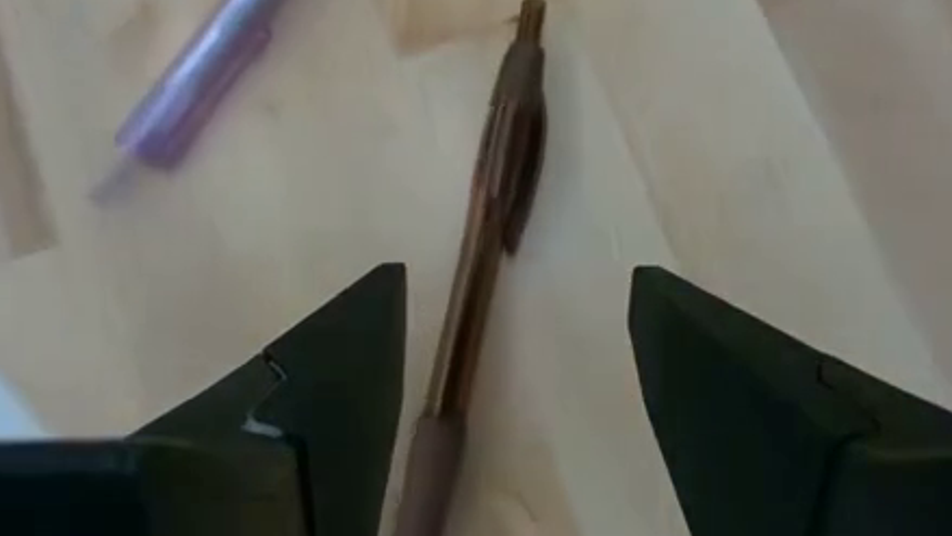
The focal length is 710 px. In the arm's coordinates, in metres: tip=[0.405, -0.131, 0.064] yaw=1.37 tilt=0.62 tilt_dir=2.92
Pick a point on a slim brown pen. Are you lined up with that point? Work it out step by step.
Slim brown pen: at (491, 198)
Going straight down, the gripper lands at: (499, 318)
Error right in the image: about -0.001 m
Error up in the image: about 0.026 m
Image right, in the arm's axes = (cos(yaw), sin(yaw)) = (cos(1.37), sin(1.37)) = (0.199, 0.980)
Image up, in the arm's axes = (-sin(yaw), cos(yaw)) = (-0.980, 0.199)
Move = error right * image right + error up * image up = -0.001 * (0.199, 0.980) + 0.026 * (-0.980, 0.199) = (-0.026, 0.004) m
Goal = tip + move = (0.405, -0.131) + (-0.026, 0.004) = (0.379, -0.127) m
Length of the move = sqrt((-0.026)^2 + 0.004^2) = 0.026 m
Lined up (within 0.02 m)? 0.026 >= 0.02, so no
